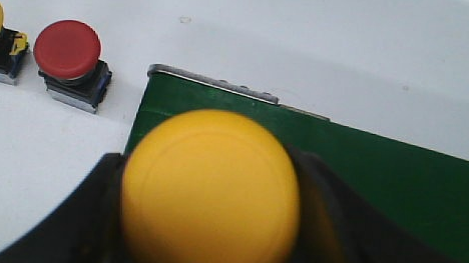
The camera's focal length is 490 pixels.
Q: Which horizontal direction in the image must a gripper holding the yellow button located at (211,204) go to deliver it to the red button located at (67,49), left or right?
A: left
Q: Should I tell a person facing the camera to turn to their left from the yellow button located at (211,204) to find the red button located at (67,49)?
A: no
